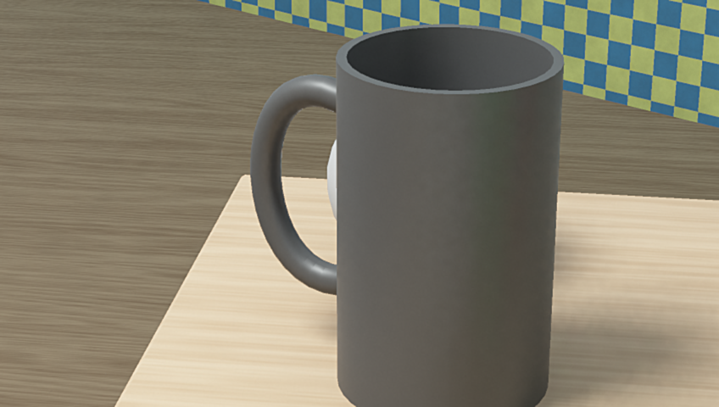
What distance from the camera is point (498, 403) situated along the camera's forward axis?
51.8 cm

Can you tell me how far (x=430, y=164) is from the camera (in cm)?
48.6

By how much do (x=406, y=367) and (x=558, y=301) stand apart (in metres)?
0.104

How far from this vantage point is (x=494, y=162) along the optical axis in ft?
1.597

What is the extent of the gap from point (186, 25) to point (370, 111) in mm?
3492

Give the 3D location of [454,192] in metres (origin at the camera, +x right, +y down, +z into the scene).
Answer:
(0.026, -0.003, 0.488)

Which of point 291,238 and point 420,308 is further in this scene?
point 291,238

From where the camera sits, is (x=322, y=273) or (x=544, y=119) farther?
(x=322, y=273)

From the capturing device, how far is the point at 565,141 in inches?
128.27

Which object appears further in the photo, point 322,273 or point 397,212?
point 322,273

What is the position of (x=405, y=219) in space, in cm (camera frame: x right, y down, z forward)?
(1.3, 0.4, 49.4)

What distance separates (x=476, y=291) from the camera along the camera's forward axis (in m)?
0.501

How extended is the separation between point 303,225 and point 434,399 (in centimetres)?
16.0

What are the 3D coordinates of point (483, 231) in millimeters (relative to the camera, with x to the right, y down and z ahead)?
(35, 8, 494)

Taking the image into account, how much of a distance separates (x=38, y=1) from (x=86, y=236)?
1.419 meters

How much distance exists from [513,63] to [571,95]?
2.998 metres

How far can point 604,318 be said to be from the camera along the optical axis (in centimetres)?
58.7

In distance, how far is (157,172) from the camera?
10.194 feet

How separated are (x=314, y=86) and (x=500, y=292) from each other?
0.284 feet

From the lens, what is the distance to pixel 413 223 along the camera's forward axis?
0.494 m

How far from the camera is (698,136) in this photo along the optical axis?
3285mm
